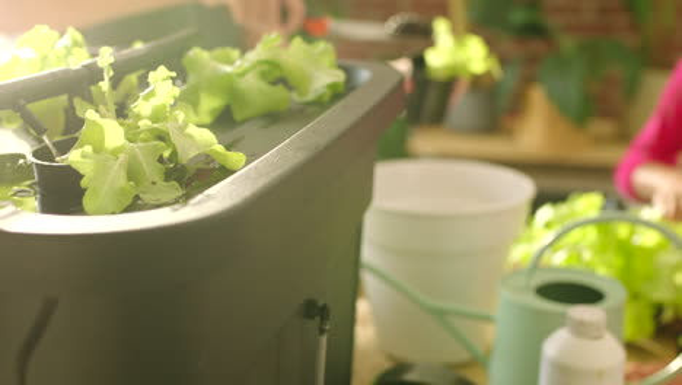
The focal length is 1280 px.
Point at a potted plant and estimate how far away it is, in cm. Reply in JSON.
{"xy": [448, 70], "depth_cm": 250.1}
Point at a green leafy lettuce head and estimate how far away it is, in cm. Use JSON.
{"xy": [458, 54], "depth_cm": 248.3}
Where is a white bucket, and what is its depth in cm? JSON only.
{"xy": [439, 248], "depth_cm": 156.0}
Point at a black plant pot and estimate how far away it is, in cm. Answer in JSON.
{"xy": [56, 180], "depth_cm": 118.0}
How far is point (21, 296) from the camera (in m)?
1.111
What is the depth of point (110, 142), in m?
1.190
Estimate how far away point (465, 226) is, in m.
1.545
